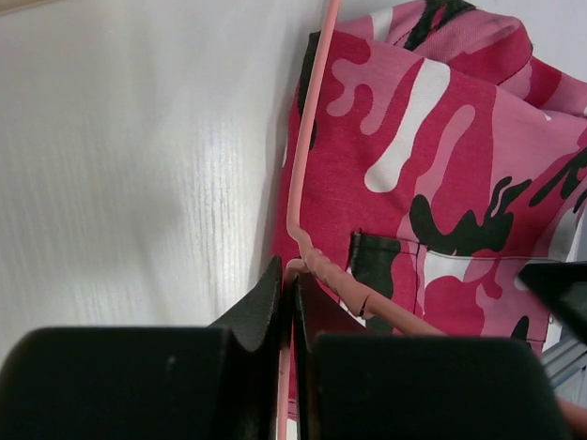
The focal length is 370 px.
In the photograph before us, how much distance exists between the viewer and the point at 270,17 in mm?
197

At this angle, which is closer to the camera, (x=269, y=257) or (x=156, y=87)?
(x=156, y=87)

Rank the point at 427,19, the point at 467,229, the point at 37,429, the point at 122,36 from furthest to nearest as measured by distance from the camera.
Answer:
the point at 467,229 → the point at 427,19 → the point at 122,36 → the point at 37,429

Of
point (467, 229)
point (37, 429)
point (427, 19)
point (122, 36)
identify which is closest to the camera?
point (37, 429)

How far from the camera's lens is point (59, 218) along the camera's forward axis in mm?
163

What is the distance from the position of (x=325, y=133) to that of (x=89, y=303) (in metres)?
0.14

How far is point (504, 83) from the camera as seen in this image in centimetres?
22.3

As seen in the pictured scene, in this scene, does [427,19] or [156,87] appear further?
[427,19]

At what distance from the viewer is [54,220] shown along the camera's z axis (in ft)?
0.53

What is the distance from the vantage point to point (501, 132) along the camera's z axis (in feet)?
0.74

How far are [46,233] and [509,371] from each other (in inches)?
7.17

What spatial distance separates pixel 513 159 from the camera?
237 mm

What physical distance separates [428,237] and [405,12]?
13.0 cm

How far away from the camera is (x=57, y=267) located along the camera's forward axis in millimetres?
166

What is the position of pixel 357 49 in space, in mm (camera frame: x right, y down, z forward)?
(32, -86, 185)

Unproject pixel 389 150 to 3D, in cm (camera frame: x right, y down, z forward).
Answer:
(5.2, -3.8, 20.1)

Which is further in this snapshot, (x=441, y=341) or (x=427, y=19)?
(x=427, y=19)

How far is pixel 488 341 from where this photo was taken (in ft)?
0.11

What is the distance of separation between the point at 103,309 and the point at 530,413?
0.19 metres

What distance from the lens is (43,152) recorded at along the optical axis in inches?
6.11

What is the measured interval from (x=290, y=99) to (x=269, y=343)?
167 mm

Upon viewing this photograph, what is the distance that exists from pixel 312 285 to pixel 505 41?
0.19 meters

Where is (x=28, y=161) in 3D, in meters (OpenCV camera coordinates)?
(-0.111, -0.024, 0.153)
